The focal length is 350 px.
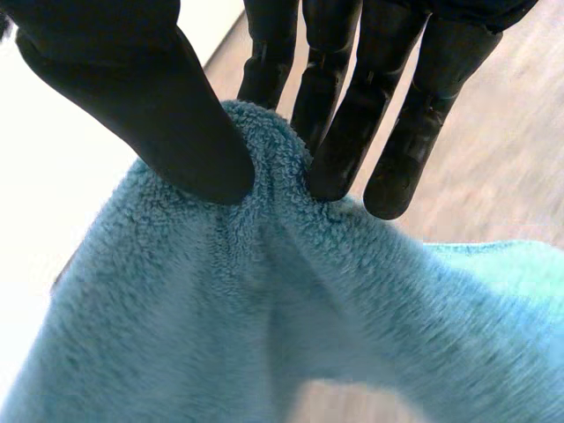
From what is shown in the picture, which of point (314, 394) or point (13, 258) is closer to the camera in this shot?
point (314, 394)

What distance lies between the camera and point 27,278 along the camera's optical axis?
0.78 metres

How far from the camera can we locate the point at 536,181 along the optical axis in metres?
0.57

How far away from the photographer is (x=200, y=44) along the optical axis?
2.995 feet

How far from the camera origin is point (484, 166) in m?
0.60

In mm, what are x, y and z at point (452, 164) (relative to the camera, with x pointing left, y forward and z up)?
(-313, 623, 80)

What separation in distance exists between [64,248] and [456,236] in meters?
0.84

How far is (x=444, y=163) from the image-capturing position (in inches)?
24.74

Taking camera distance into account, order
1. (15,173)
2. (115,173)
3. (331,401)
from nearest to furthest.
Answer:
(331,401), (15,173), (115,173)

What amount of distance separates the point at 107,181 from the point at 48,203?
139mm

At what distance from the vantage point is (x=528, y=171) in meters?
0.57

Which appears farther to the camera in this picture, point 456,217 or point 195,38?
point 195,38

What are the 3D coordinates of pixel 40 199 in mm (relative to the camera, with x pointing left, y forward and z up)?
(506, 732, 19)

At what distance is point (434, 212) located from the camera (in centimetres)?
60.6

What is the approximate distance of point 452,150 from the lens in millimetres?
632

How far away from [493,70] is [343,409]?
66.6 centimetres

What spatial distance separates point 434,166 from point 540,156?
6.46 inches
